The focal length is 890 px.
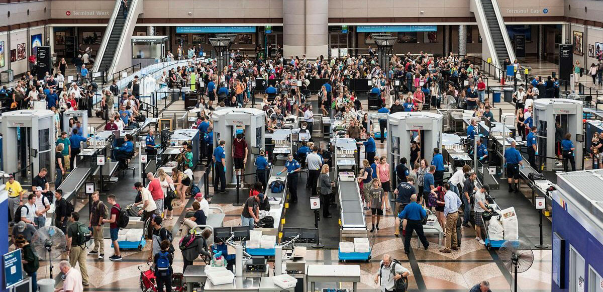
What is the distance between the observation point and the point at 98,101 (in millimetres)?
35969

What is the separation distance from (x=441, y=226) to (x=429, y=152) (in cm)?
398

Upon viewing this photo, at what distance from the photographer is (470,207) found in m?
18.8

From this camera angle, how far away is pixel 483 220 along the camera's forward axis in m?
17.5

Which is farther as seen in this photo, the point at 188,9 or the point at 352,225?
the point at 188,9

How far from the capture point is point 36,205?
680 inches

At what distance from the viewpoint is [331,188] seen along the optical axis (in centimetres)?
2055

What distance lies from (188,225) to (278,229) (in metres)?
2.40

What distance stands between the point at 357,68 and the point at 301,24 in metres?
12.7

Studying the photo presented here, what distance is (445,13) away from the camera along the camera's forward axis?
56.4 meters

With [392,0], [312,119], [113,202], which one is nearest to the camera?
[113,202]

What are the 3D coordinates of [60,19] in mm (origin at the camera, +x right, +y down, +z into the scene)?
(-14947, -7808, 54969)

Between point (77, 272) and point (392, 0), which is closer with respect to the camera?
point (77, 272)

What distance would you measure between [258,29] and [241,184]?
39192 mm

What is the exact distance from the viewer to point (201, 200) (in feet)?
55.2

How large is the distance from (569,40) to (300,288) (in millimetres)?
43733

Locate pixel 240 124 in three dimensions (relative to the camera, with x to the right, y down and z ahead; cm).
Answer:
(-155, -54, 2270)

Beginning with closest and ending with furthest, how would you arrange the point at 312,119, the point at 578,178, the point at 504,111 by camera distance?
1. the point at 578,178
2. the point at 312,119
3. the point at 504,111

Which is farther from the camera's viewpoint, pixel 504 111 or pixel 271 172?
pixel 504 111

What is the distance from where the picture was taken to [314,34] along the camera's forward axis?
181 feet

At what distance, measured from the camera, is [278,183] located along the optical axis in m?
20.5

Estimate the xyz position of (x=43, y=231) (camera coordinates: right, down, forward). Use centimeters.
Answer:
(-402, 134, 1387)

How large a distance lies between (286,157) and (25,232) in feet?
31.7
